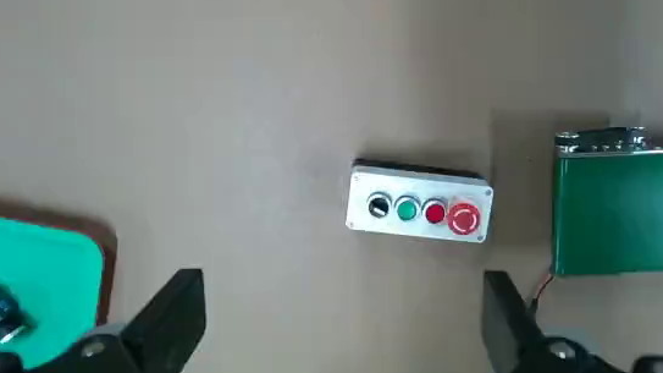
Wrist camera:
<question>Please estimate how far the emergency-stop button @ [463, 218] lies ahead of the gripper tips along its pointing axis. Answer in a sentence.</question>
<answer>Projected onto the approach axis, the distance from the fingertips to the emergency-stop button @ [463, 218] comes to 38.4 centimeters.</answer>
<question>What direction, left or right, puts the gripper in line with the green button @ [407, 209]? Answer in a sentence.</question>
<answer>To line up with the green button @ [407, 209], the gripper must shift right.</answer>
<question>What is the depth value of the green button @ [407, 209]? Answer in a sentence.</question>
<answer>Along the camera's viewing axis, the green button @ [407, 209] is 55.5 centimeters out.</answer>
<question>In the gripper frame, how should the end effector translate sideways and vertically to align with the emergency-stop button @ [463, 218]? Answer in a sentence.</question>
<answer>To center the emergency-stop button @ [463, 218] on the tool axis, the gripper moves 10.7 centimeters to the right and 10.7 centimeters down.</answer>
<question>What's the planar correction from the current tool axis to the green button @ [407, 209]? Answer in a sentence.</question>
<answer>To center the green button @ [407, 209] on the tool axis, the gripper moves 4.3 centimeters to the right and 9.9 centimeters down.</answer>
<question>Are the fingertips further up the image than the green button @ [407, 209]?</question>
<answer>No.</answer>
